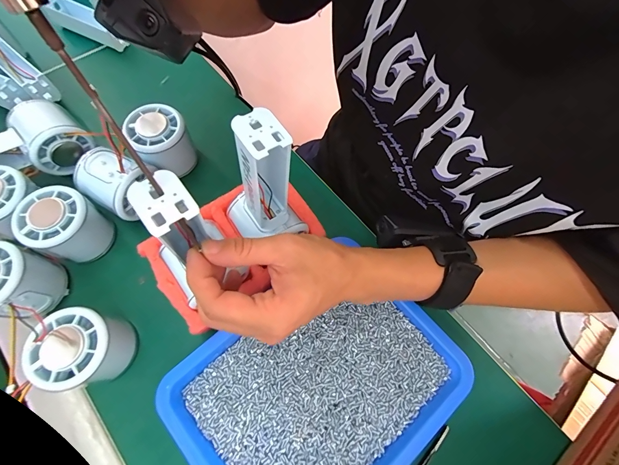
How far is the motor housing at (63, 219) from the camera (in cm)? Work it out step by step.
Opposite edges: (11, 226), (114, 226)
Physical size ~ 9.5 cm
Apparent size = 114 - 11 = 103 px
Focal length ~ 310 px
Distance = focal length * physical size / apparent size = 310 * 9.5 / 103 = 28.6 cm
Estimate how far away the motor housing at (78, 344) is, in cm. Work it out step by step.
Opposite edges: (22, 349), (137, 349)
Physical size ~ 9.3 cm
Apparent size = 137 - 22 = 115 px
Distance = focal length * physical size / apparent size = 310 * 9.3 / 115 = 25.1 cm
